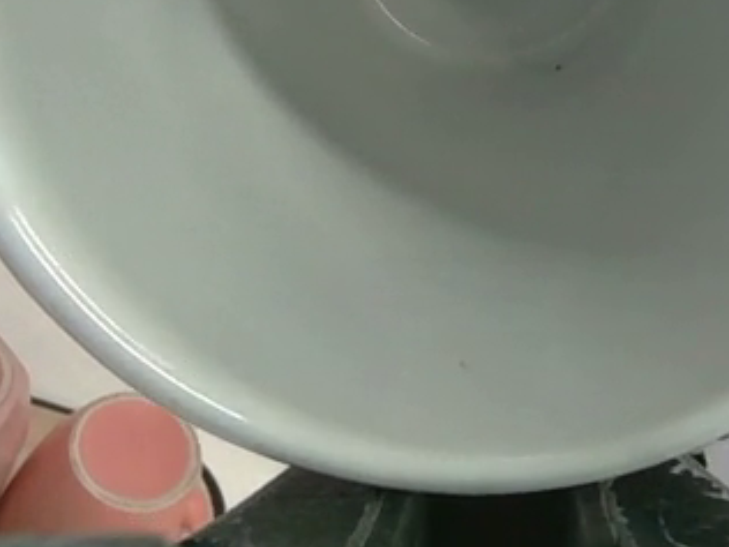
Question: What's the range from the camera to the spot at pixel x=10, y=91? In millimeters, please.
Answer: 83

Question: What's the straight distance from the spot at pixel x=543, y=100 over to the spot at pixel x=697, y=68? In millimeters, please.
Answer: 26

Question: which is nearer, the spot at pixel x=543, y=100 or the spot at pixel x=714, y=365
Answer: spot at pixel x=714, y=365

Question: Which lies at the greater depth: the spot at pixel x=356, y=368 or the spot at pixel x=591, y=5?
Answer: spot at pixel x=591, y=5

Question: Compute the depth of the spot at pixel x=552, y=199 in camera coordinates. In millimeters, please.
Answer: 112

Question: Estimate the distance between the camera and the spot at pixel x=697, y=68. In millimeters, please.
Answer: 106

